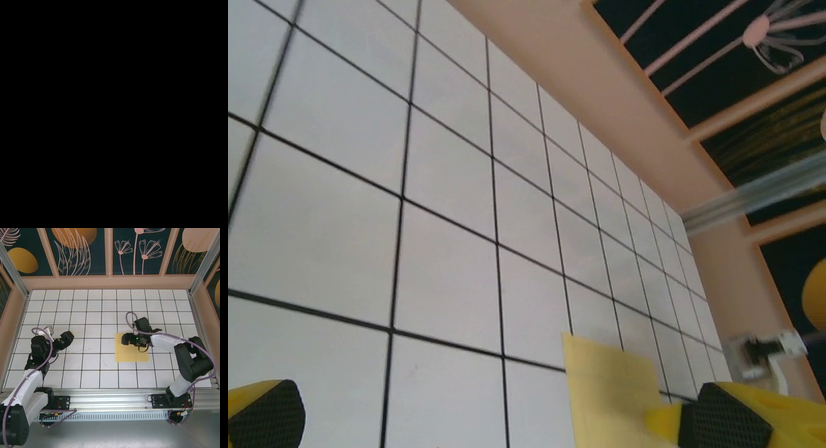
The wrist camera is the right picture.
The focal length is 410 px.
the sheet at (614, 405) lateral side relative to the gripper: Right.
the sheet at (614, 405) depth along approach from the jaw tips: 0.22m.
